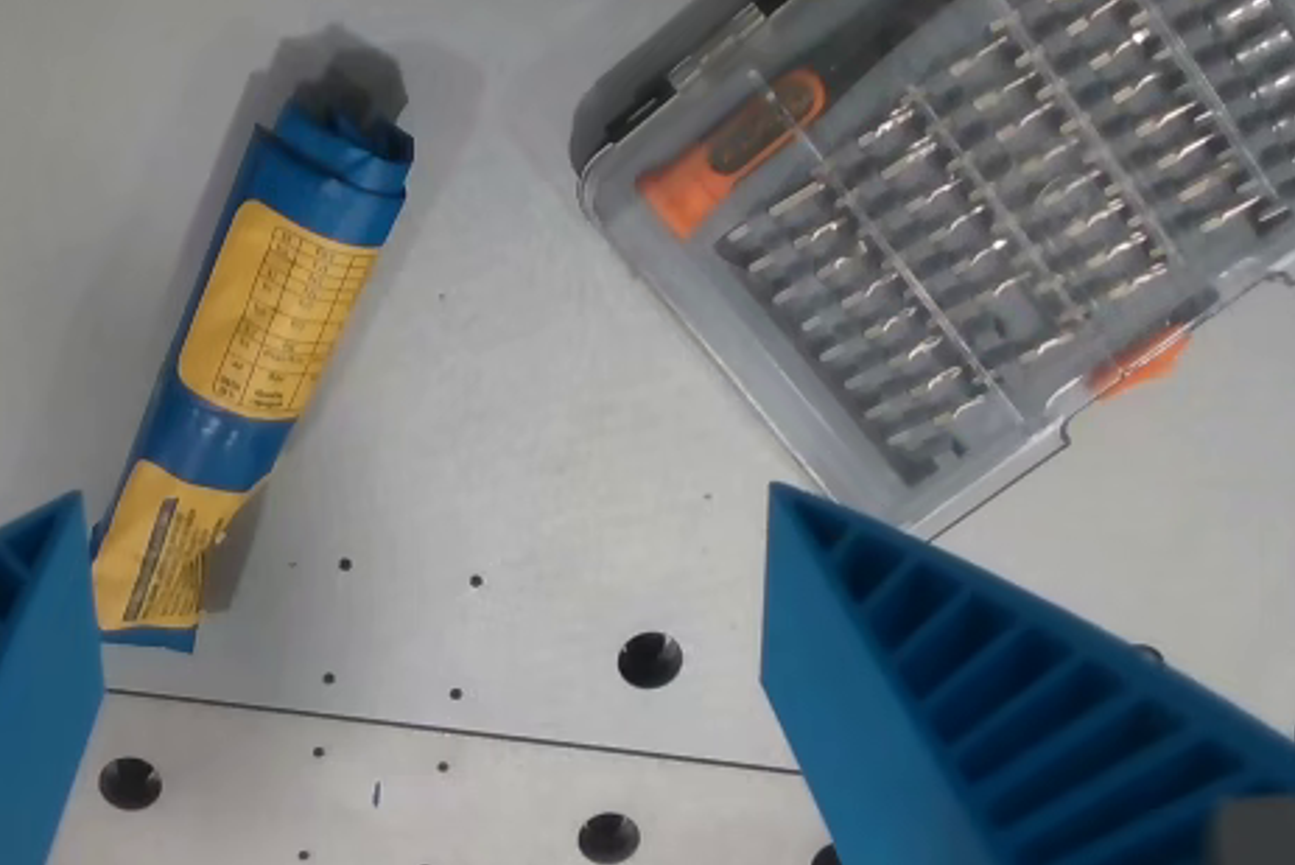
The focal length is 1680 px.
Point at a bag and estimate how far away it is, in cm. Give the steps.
Pixel: (253, 356)
Edges: (170, 347), (307, 405)
Size in pixels = sqrt((307 - 170)^2 + (405 - 347)^2) = 149 px
Real size: about 3.5 cm
Distance = focal length * real size / size in pixels = 1680 * 3.5 / 149 = 39.5 cm
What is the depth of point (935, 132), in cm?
39.9
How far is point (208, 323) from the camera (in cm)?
39.9
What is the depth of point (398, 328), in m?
0.431
